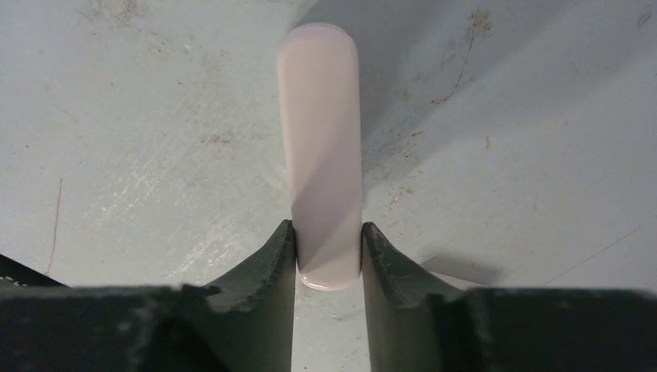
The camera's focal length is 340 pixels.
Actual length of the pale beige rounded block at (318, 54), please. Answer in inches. 4.1 in
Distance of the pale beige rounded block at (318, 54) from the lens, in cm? 11.0 cm
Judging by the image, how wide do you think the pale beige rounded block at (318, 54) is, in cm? 2.8 cm
